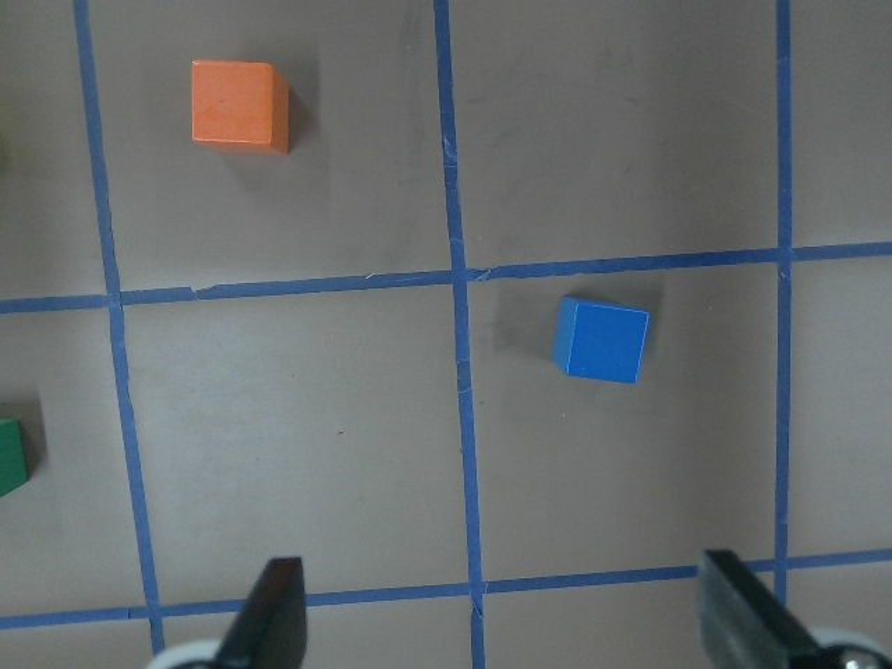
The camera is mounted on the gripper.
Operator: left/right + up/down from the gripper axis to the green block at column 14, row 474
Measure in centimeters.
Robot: Left by 31.9 cm and down by 7.4 cm
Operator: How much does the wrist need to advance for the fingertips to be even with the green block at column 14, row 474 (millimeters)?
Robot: 288 mm
